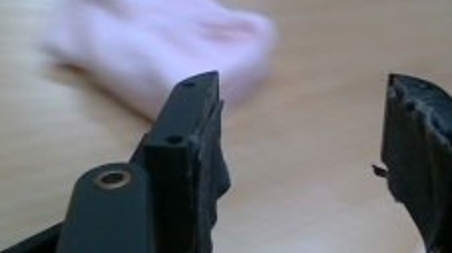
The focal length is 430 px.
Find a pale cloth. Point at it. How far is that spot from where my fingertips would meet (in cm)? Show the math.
Where the fingertips would meet: pixel (299, 109), depth ≈ 11.2 cm
Pale cloth: pixel (144, 32), depth ≈ 18.8 cm
Ahead = object depth - fingertip depth = 18.8 - 11.2 = 7.6 cm
Right of the fingertips ≈ -6.1 cm
Down from the fingertips ≈ -3.2 cm
Distance = √(ahead² + right² + down²) = √(7.6² + (-6.1)² + (-3.2)²) = 10.3 cm
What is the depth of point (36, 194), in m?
0.140
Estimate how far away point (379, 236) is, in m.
0.172
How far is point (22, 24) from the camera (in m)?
0.200
